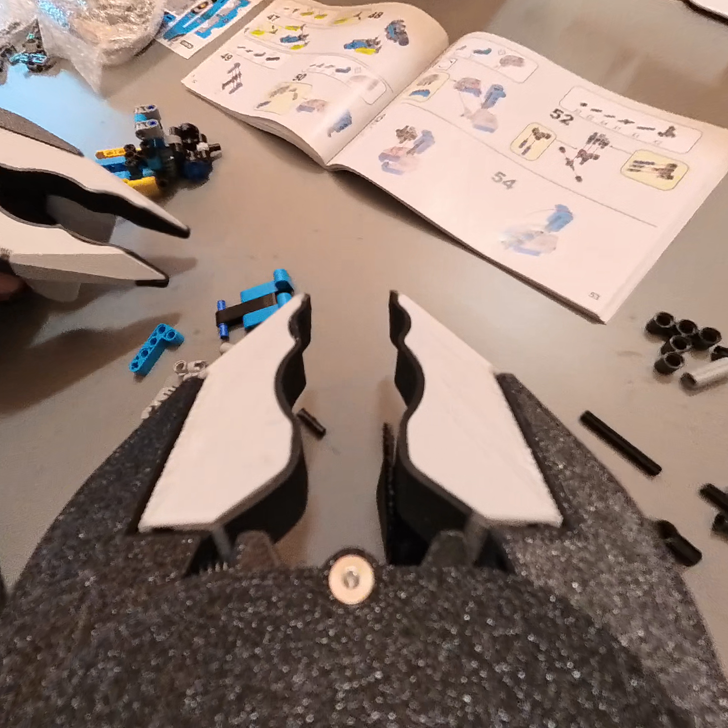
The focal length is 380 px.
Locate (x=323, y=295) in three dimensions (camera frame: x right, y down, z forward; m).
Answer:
(-0.023, -0.040, 0.209)

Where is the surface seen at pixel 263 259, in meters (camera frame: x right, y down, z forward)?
(-0.062, -0.066, 0.226)

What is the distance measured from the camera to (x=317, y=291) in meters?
0.211

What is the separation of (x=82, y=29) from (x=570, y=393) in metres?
0.462

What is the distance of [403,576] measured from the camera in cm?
5.4

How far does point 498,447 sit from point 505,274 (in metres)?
0.137

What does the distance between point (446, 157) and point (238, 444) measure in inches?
7.95

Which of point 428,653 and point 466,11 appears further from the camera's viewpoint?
point 466,11

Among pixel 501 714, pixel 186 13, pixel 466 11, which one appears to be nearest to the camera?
pixel 501 714

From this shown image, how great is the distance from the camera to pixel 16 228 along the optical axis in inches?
6.67

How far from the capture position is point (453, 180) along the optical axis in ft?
0.675

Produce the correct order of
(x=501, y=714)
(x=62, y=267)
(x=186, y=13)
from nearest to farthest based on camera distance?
(x=501, y=714)
(x=62, y=267)
(x=186, y=13)

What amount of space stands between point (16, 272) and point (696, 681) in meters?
0.252

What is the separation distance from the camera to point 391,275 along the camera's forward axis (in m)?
0.205

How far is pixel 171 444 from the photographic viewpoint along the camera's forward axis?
0.077 meters

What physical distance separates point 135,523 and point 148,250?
238 mm

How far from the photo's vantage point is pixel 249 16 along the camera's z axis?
1.042 feet

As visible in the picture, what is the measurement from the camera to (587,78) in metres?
0.218

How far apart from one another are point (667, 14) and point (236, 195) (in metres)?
0.293

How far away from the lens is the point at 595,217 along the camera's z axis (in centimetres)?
18.8

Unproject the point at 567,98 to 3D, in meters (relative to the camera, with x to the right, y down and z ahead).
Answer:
(0.117, -0.154, 0.209)

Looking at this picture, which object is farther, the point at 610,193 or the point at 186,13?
the point at 186,13
